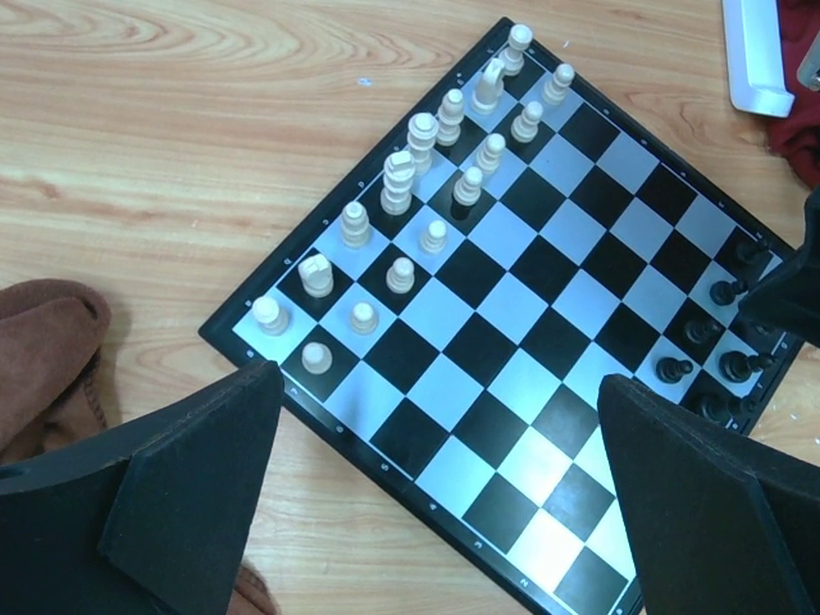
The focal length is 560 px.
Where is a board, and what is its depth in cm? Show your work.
Pixel: (556, 297)
Endpoints: (395, 498), (677, 157)
Span in pixels = √((677 - 395)² + (498 - 157)²) = 442 px
Actual span ≈ 27.6 cm
Depth = focal length × actual span / span in pixels = 560 × 27.6 / 442 = 35.0 cm
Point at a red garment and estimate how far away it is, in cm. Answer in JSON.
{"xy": [809, 135], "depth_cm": 37.0}
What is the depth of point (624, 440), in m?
0.127
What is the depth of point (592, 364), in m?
0.323
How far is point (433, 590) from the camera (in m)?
0.301
